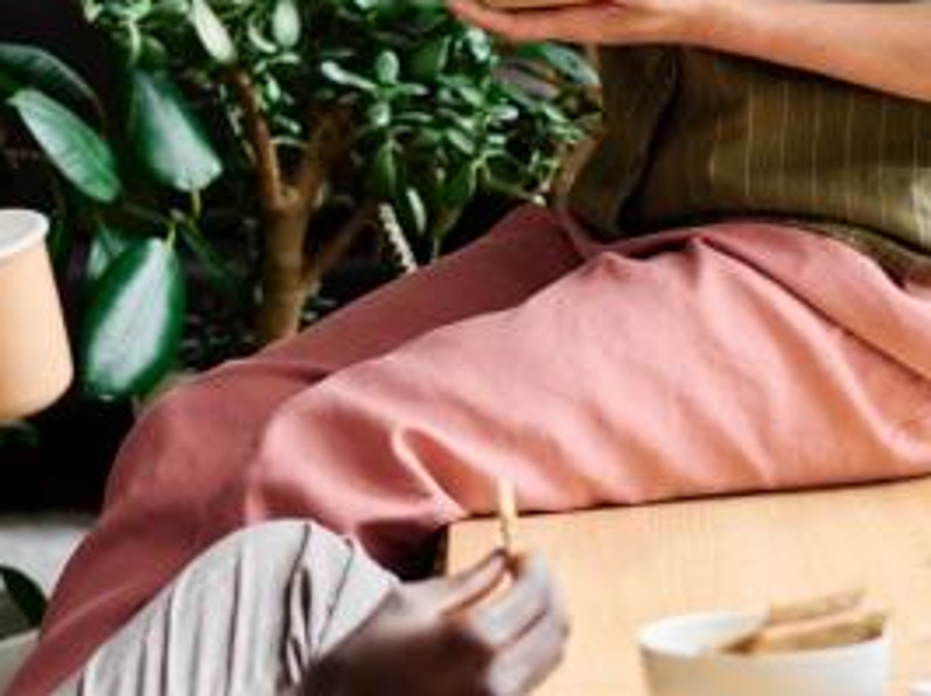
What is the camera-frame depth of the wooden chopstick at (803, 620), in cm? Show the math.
Opposite edges: (724, 644), (885, 619)
Physical span across the view ≈ 7.3 cm
Apparent span = sqrt((885 - 724)^2 + (644 - 619)^2) = 163 px
Focal length ≈ 3550 px
Depth = focal length * physical span / apparent span = 3550 * 7.3 / 163 = 159.0 cm
